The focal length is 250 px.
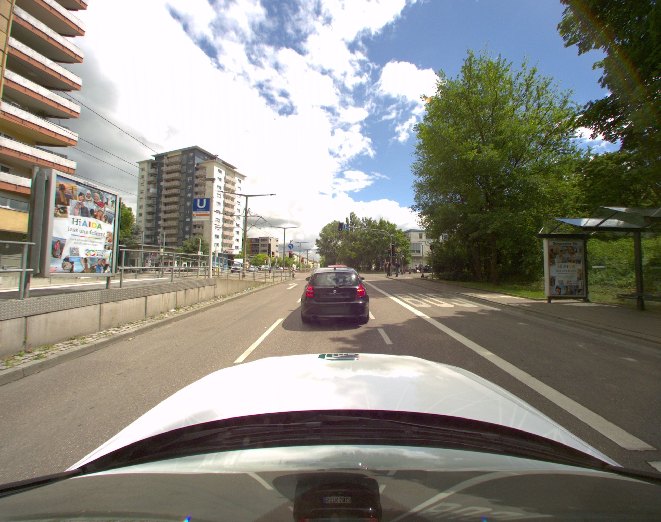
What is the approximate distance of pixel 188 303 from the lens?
811 cm

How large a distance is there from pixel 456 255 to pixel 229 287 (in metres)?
17.9

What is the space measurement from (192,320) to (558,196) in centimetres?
1966

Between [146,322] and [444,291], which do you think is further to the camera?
[444,291]

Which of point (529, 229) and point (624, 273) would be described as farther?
point (529, 229)

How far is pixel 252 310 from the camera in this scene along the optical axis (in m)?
8.19

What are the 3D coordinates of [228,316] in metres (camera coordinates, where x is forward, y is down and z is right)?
(7.17, 1.63, -3.08)

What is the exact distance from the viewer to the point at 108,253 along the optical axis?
17.6 ft

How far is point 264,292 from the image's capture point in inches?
508

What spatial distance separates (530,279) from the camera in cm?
1612

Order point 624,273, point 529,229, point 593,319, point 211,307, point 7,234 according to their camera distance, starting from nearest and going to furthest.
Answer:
point 593,319 < point 211,307 < point 624,273 < point 529,229 < point 7,234

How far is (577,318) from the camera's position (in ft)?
19.4

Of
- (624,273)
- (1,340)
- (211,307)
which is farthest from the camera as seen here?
(624,273)

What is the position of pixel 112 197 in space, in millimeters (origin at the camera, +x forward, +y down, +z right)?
(5454, -1353, -4911)

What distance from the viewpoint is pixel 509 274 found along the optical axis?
60.4 feet

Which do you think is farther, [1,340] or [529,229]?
[529,229]

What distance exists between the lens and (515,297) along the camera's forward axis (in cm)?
969

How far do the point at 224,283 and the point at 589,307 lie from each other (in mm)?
12989

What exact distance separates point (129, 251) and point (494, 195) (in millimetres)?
16139

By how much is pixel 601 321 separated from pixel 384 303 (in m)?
5.59

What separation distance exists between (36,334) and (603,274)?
20116 mm

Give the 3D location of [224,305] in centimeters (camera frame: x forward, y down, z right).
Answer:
(911, 168, -407)

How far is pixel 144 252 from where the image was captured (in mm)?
6391
